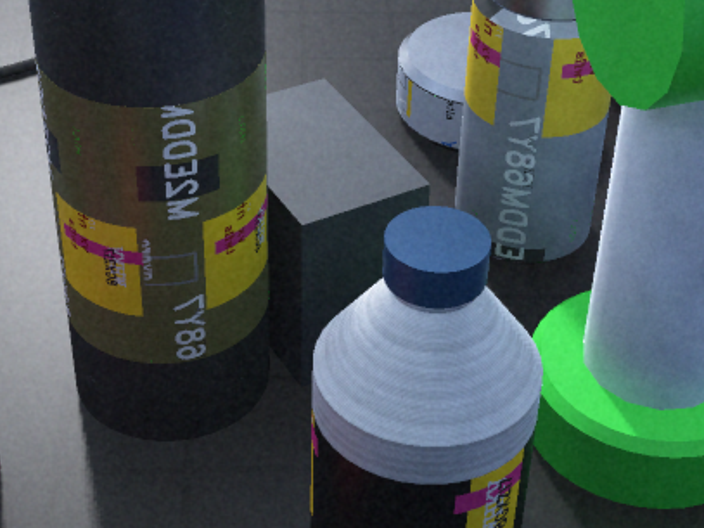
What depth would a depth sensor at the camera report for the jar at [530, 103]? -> 23.6 inches
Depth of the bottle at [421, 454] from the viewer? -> 16.7 inches
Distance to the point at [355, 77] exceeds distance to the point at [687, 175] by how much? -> 11.7 inches
